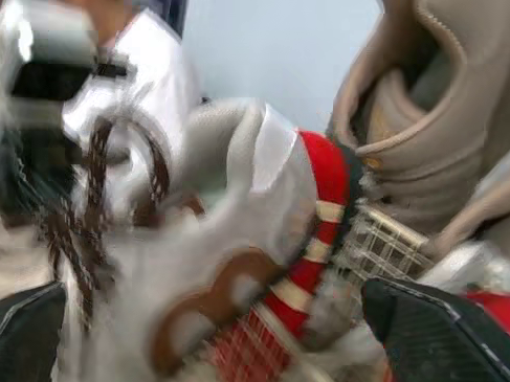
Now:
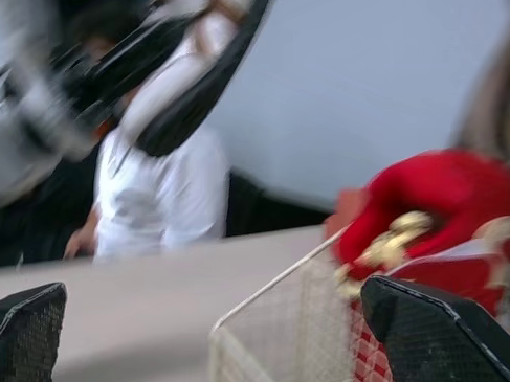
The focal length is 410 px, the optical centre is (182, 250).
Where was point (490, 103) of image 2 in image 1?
[359, 88]
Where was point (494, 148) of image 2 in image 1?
[350, 132]
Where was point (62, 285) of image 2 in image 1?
on the gripper
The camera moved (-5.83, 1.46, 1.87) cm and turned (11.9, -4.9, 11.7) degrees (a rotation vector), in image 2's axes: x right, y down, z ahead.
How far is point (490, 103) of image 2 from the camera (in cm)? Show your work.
Same point in image 1: (359, 88)
Lens distortion: too large to triangulate
Depth: about 20.4 cm
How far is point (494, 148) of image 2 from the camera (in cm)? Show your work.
Same point in image 1: (350, 132)
Lens distortion: too large to triangulate
Depth: about 20.2 cm
